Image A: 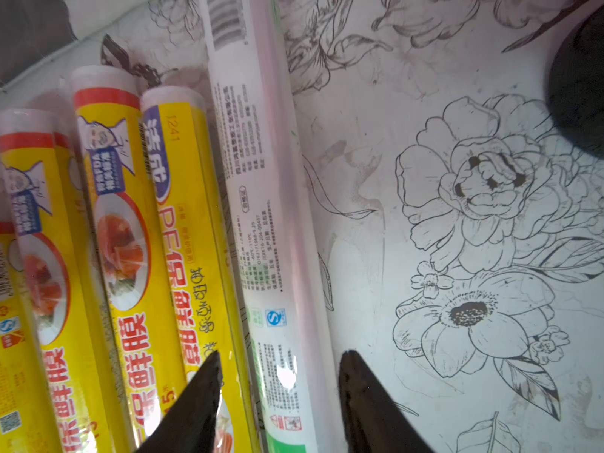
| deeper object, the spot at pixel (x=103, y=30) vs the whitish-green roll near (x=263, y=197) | the spot at pixel (x=103, y=30) |
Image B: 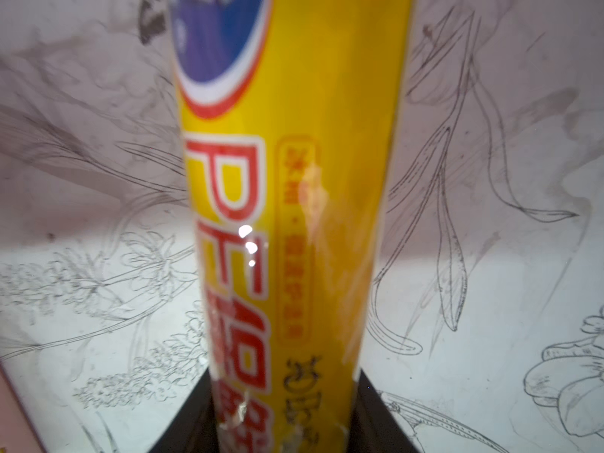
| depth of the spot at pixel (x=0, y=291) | 164 millimetres |
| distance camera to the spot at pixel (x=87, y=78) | 123 millimetres |
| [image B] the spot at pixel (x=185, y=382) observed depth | 167 millimetres |
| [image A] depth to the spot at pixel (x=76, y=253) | 161 millimetres |
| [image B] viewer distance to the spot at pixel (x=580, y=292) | 130 millimetres |
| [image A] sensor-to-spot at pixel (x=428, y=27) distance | 169 millimetres |
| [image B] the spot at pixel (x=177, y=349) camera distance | 161 millimetres |
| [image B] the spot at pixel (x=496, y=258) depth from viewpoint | 129 millimetres |
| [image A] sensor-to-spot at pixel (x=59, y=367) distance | 156 millimetres |
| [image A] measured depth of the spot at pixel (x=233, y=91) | 136 millimetres |
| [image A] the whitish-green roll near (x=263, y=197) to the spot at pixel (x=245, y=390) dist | 115 millimetres |
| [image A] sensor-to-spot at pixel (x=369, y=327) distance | 181 millimetres |
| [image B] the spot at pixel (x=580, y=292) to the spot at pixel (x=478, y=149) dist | 81 millimetres |
